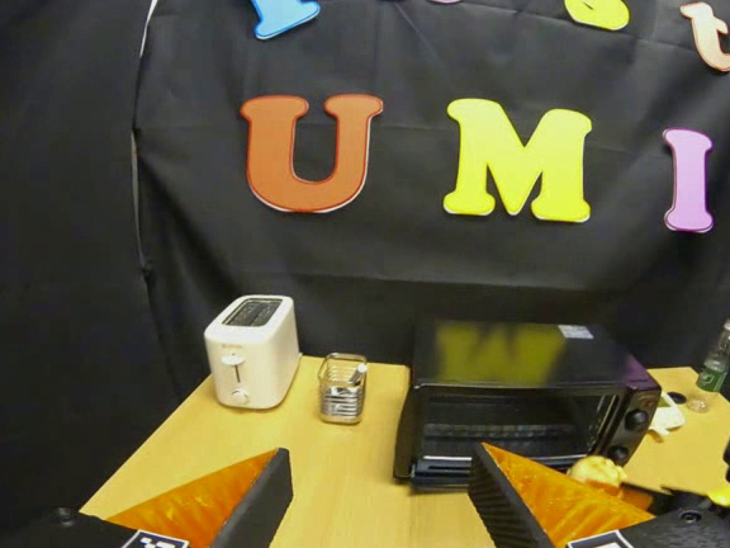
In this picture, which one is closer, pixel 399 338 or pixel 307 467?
pixel 307 467

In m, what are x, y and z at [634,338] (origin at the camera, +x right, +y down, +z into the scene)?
(0.678, 0.182, 0.850)

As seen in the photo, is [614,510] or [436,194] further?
[436,194]

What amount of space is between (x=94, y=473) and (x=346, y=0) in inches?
56.70

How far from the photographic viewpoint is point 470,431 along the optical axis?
53.3 centimetres

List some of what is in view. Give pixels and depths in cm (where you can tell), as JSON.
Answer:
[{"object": "glass jar", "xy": [342, 387]}, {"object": "bun", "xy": [597, 473]}, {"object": "black electric oven", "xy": [521, 393], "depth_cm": 41.9}, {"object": "white toaster", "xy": [250, 349], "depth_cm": 61.1}]

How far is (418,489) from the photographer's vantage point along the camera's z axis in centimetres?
47.6

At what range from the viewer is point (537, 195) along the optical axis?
0.83 metres

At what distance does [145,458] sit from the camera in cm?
48.3

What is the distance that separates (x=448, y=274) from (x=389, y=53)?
1.930 feet

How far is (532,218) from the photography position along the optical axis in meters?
0.84

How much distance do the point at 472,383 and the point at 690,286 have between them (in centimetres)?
81.1

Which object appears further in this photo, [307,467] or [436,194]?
[436,194]

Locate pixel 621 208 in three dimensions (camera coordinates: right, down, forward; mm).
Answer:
(594, -177, 797)

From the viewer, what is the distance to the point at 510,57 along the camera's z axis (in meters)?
0.76

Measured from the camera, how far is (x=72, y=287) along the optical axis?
2.318ft

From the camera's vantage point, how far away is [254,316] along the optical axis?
690 millimetres

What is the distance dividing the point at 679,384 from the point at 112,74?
150.7cm
